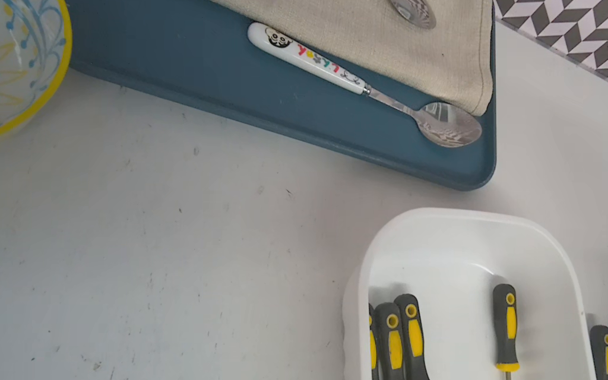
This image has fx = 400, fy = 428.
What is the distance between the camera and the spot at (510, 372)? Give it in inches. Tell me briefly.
The spot at (510, 372) sits about 11.0 inches away.

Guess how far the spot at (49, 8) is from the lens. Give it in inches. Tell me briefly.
It's about 10.1 inches away.

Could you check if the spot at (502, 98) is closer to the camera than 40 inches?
yes

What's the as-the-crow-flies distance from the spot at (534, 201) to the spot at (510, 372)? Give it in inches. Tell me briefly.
It comes to 6.5 inches.

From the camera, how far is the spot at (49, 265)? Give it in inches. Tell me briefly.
9.7 inches, roughly.

